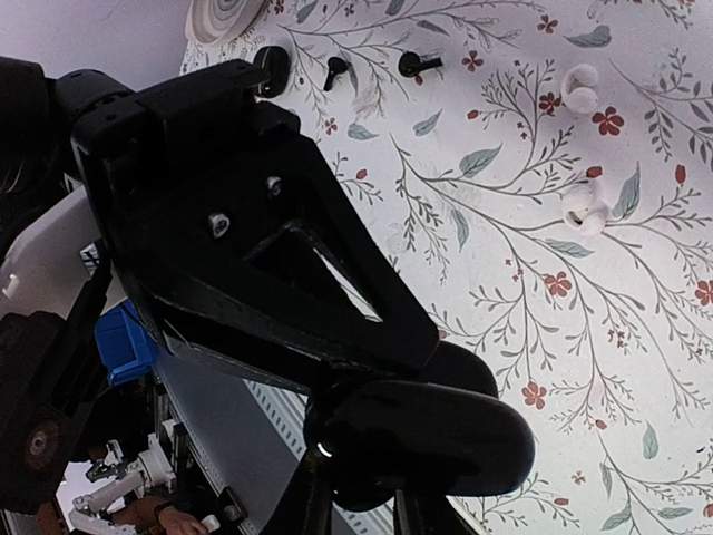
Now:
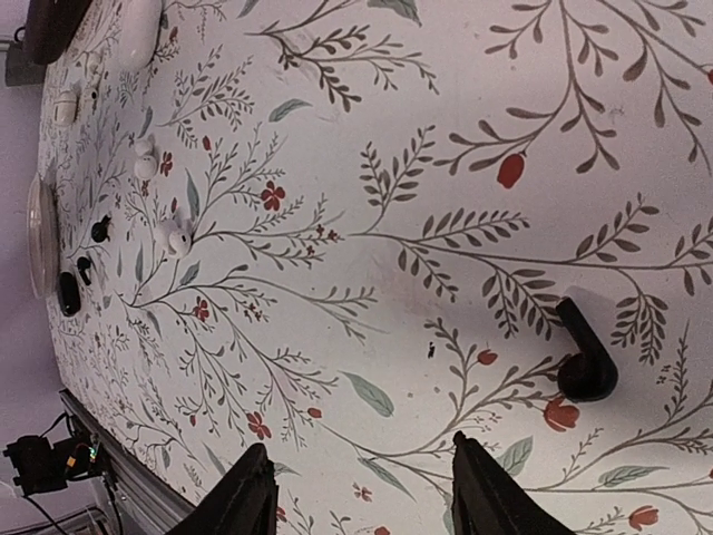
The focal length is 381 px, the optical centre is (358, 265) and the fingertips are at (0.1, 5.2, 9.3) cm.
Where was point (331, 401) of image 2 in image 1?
[620, 428]
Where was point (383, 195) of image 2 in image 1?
out of view
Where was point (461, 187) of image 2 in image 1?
out of view
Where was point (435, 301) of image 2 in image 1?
out of view
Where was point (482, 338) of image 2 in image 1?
out of view
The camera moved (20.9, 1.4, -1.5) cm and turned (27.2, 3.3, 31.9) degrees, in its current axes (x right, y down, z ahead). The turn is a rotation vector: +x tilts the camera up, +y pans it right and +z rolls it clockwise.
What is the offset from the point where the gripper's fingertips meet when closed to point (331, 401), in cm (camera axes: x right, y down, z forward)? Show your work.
Same point in image 1: (620, 428)
Lens distortion: too large to triangulate
Estimated depth ≈ 15.8 cm
Right of the camera ≈ -1.2 cm
Down from the camera ≈ 5.9 cm
From the fingertips = (right, down, depth) - fingertips = (-1.2, 5.9, 15.8) - (0.1, 5.2, 9.3) = (-1.3, 0.7, 6.5) cm
Is that point where the fingertips would close? no
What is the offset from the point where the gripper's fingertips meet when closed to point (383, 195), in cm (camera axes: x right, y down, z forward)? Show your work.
Same point in image 1: out of view, so can't triangulate
Estimated depth ≈ 13.3 cm
Right of the camera = (x - centre x) * depth / focal length = (383 - 358) * 13.3 / 381 = 0.9 cm
Down from the camera = (y - centre y) * depth / focal length = (195 - 265) * 13.3 / 381 = -2.4 cm
From the fingertips = (right, down, depth) - fingertips = (0.9, -2.4, 13.3) - (0.1, 5.2, 9.3) = (0.8, -7.6, 4.0) cm
Is that point where the fingertips would close? no
